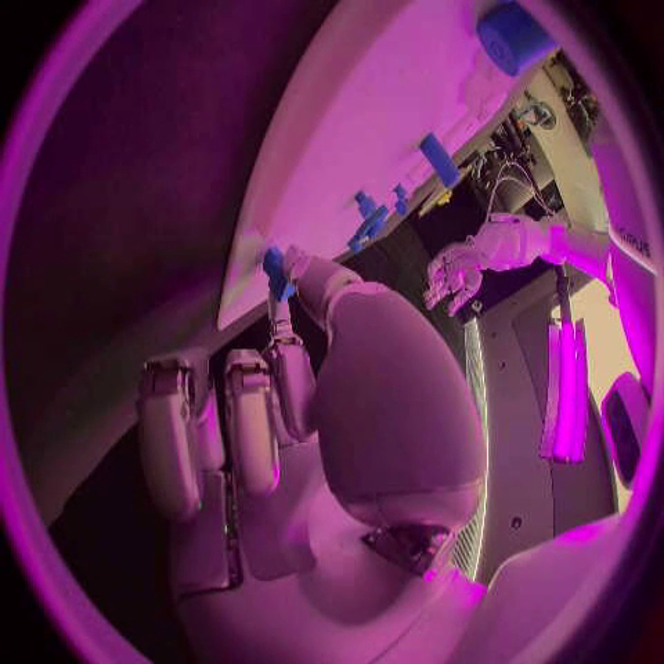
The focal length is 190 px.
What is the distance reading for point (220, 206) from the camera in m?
0.063

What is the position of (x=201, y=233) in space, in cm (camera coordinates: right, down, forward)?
(-5.4, -3.4, 6.5)

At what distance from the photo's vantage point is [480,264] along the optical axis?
0.357 meters

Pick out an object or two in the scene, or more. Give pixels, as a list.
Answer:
- small blue peg [278, 271]

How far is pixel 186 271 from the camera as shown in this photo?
7.4 centimetres

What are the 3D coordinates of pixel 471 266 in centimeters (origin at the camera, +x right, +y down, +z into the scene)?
(35.3, -12.7, 36.6)

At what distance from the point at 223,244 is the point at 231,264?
0.014 m

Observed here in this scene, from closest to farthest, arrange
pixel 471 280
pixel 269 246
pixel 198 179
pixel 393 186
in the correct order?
pixel 198 179
pixel 269 246
pixel 393 186
pixel 471 280

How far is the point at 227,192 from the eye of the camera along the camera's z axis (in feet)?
0.198

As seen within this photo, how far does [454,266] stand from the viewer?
38.9 cm

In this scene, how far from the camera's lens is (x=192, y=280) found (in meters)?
0.084

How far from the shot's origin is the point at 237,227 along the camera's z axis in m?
0.079

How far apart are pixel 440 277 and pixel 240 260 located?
0.459 meters

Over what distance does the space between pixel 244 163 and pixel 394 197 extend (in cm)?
28.1

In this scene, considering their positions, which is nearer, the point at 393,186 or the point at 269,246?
the point at 269,246

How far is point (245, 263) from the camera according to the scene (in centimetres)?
11.0

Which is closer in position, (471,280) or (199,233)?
(199,233)

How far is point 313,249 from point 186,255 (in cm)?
14.3
